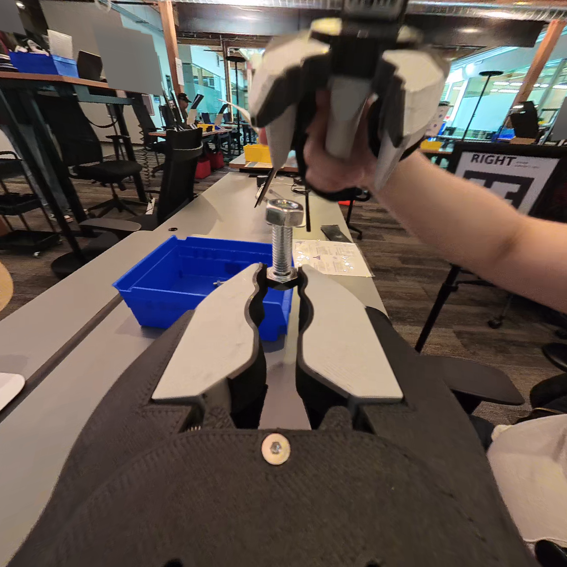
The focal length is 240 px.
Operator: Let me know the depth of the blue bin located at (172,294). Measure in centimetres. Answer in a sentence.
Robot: The z-distance from the camera to the blue bin located at (172,294) is 38.2 cm.
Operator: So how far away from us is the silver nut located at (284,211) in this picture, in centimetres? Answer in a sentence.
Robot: In this image, the depth of the silver nut located at (284,211) is roughly 10.1 cm.
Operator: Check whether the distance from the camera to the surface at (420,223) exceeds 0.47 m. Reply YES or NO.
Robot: NO
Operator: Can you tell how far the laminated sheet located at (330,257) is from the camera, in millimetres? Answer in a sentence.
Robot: The z-distance from the camera to the laminated sheet located at (330,257) is 726 mm.
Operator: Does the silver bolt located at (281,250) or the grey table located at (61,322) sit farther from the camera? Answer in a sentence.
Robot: Between the silver bolt located at (281,250) and the grey table located at (61,322), the object deeper in the scene is the grey table.
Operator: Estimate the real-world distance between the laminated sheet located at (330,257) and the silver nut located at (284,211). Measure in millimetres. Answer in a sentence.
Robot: The distance of the laminated sheet located at (330,257) from the silver nut located at (284,211) is about 643 mm.
